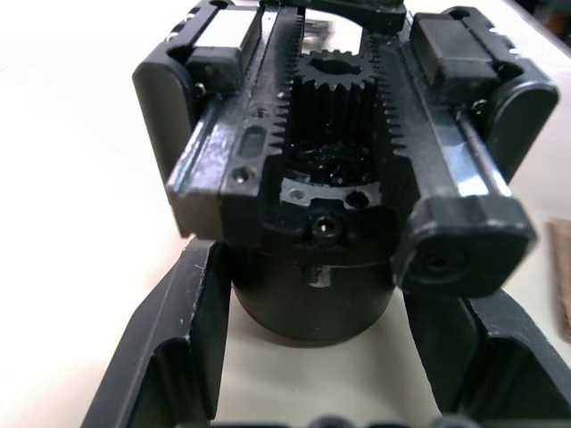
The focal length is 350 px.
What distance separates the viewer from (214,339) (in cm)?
7.1

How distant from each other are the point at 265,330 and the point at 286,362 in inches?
0.40

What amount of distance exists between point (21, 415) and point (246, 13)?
0.323ft

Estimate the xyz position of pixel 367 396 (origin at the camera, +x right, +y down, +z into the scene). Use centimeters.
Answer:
(2.0, 4.4, 8.3)

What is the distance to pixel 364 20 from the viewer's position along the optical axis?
0.070 m

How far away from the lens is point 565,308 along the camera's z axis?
100 millimetres

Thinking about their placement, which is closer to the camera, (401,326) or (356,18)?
(356,18)

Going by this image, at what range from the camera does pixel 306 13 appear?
0.072 metres

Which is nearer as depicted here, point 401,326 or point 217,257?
point 217,257

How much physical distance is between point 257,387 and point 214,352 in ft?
0.067

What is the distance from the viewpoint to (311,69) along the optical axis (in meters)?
0.066

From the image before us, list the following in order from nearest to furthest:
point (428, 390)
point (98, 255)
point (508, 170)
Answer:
point (508, 170), point (428, 390), point (98, 255)

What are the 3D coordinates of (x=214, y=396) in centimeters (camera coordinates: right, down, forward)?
(-1.4, 3.7, 7.1)

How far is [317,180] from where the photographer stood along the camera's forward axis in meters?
0.066

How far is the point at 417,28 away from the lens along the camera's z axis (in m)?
0.062

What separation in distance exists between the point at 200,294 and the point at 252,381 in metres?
0.034

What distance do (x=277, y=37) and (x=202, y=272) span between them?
48mm

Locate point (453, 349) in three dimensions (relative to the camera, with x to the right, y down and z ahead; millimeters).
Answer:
(32, 26, 66)

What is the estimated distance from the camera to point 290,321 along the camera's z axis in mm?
79

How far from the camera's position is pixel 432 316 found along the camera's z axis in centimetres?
7.4

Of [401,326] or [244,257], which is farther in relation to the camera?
[401,326]

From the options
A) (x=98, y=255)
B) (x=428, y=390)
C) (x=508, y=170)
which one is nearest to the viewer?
(x=508, y=170)

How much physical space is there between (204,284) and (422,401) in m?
0.059
